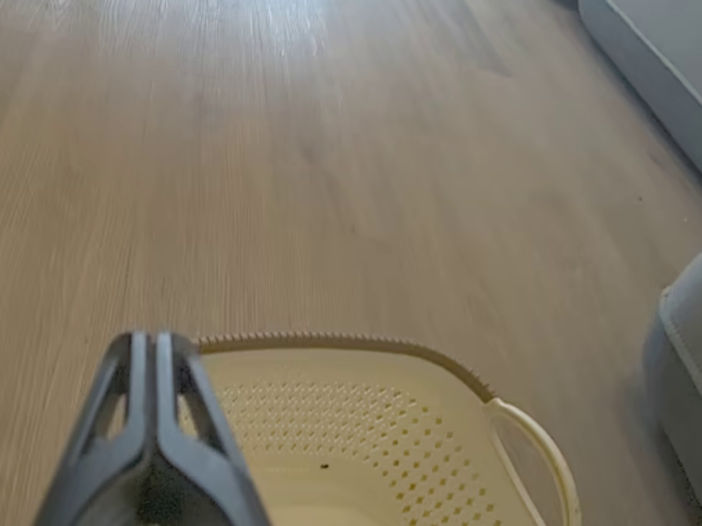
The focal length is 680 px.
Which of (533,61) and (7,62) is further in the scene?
(533,61)

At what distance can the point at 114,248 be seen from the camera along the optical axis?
0.721m

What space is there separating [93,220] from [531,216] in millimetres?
663

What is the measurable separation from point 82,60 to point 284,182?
0.359m

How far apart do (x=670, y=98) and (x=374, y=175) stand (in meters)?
0.749

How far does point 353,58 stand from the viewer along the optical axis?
1275 millimetres

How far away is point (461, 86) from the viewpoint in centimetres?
134.8

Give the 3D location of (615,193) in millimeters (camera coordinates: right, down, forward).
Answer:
(421, -116, 1261)

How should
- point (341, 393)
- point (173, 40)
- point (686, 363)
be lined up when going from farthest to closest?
1. point (173, 40)
2. point (686, 363)
3. point (341, 393)

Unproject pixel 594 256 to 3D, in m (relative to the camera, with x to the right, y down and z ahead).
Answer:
(0.338, -0.009, 1.094)

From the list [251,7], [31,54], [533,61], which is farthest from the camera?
[533,61]

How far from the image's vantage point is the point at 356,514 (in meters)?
0.608

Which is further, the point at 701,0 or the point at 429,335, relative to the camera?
the point at 701,0

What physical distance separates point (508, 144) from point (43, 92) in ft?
2.544

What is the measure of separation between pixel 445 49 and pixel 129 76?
0.716 m

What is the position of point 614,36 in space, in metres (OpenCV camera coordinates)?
(0.558, -0.498, 1.670)

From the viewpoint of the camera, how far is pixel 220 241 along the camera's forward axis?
79.7cm

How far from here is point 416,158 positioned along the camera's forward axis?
1.103 m

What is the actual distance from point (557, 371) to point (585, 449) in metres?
0.101

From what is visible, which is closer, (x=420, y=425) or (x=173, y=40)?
(x=420, y=425)

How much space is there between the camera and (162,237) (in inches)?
30.10

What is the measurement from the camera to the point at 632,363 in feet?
3.090

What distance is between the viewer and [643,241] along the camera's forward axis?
117.7 cm
